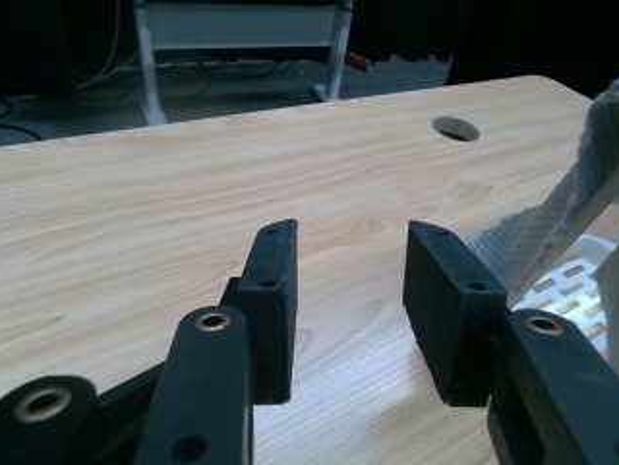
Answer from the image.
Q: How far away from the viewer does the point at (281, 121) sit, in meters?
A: The point at (281, 121) sits about 0.397 m away.
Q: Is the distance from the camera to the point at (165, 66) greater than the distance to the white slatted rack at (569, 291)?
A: yes
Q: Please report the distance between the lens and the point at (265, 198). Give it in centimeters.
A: Maybe 31.2 cm.
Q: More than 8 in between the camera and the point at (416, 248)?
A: no
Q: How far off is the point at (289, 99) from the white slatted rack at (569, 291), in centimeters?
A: I'd say 167.9 cm.
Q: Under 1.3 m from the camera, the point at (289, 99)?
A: no
